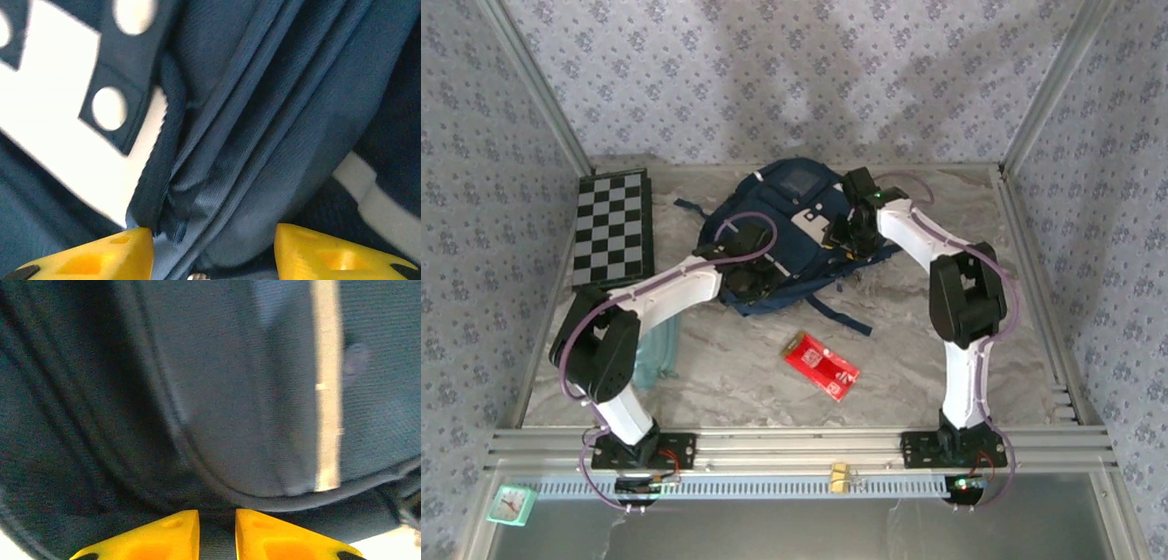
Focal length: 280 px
The hem at (265,499) — how far ahead of the fingertips along the approach axis in centimetres? Number only. Answer: 0.9
how far left or right do the fingers have to go to be in line with the hem at (265,499)
(in centimetres) Answer: right by 1.8
